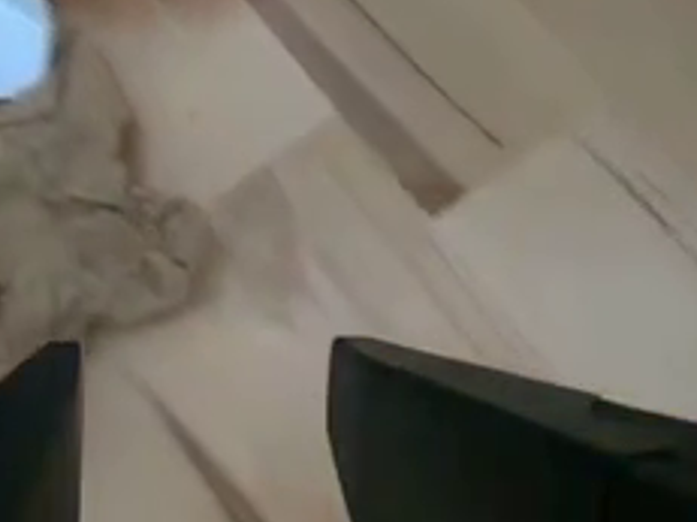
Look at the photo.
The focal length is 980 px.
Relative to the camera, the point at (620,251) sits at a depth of 21.3 centimetres.
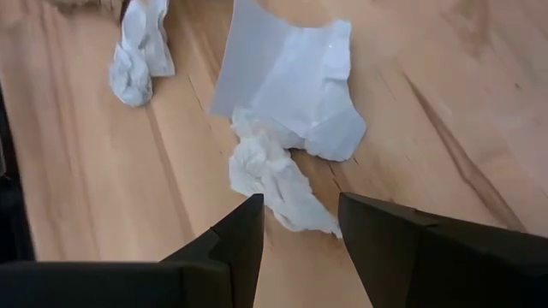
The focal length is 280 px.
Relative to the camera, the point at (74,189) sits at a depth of 20.9 centimetres.
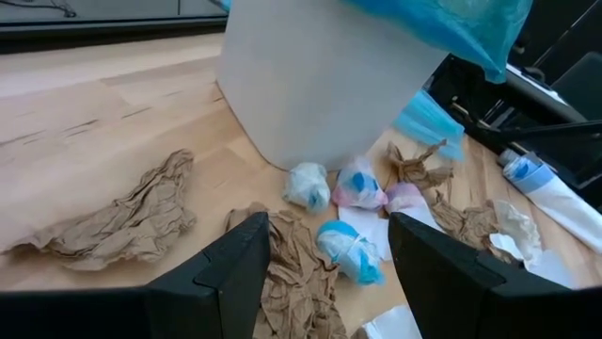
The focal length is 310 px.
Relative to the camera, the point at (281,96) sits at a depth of 27.5 centimetres.
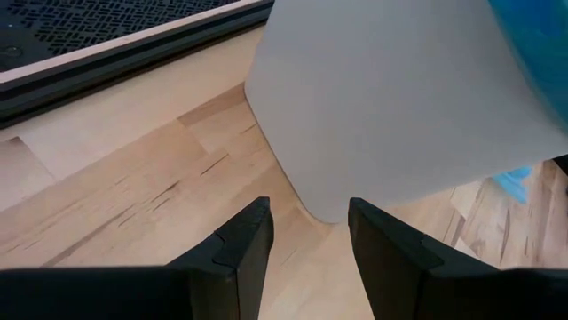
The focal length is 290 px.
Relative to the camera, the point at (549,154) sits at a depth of 13.0 centimetres.
